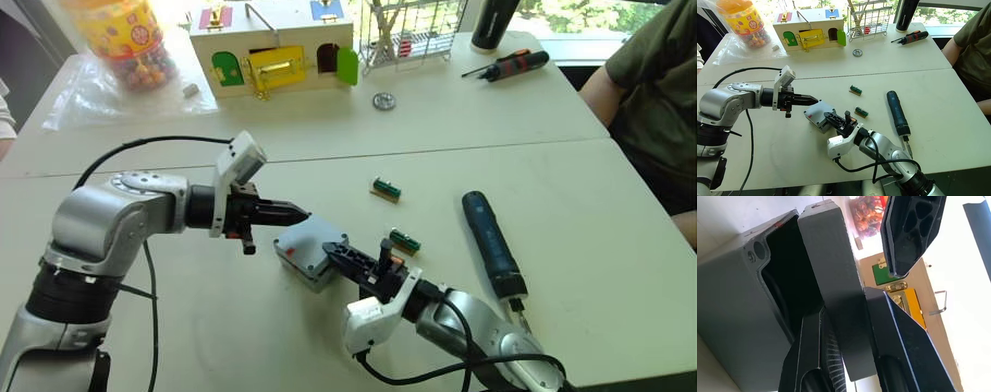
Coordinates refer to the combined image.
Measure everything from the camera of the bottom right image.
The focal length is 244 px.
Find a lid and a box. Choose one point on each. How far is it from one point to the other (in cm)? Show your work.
Lid: at (834, 283), depth ≈ 8.7 cm
Box: at (724, 305), depth ≈ 9.4 cm
Difference across the image ≈ 4.3 cm
Depth difference = 9.4 − 8.7 = 0.7 cm
Total distance = √(difference across the image² + depth difference²) = √(4.3² + 0.7²) = 4.4 cm
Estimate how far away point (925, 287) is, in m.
0.446
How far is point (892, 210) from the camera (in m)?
0.128
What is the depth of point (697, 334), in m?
0.103
